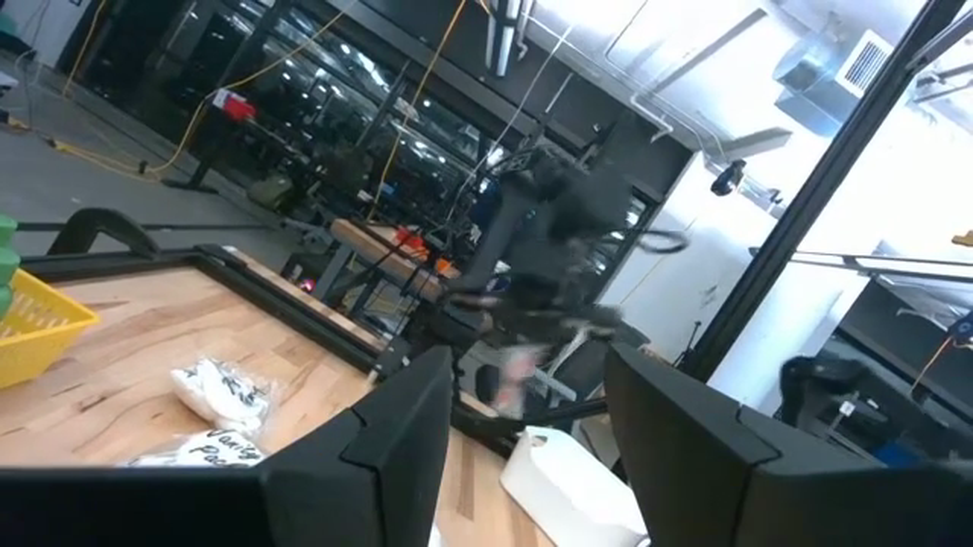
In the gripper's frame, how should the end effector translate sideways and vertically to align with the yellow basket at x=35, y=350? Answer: 320 mm to the left; 104 mm down
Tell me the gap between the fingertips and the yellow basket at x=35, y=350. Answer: roughly 391 mm
